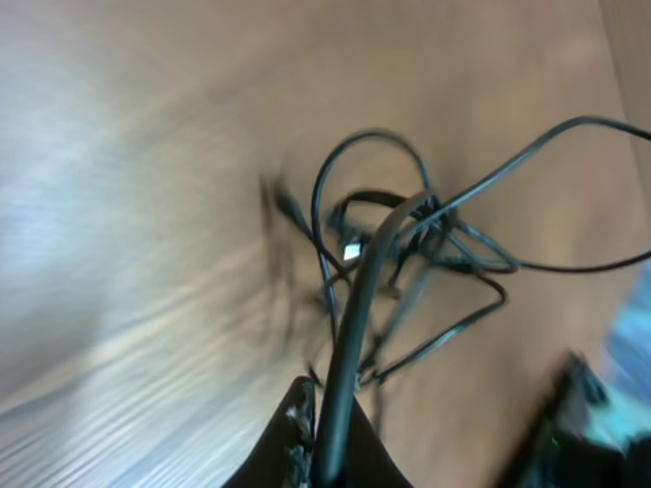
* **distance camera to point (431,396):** 41 cm
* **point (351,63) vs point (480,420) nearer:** point (351,63)
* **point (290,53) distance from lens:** 32 cm
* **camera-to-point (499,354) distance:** 48 cm
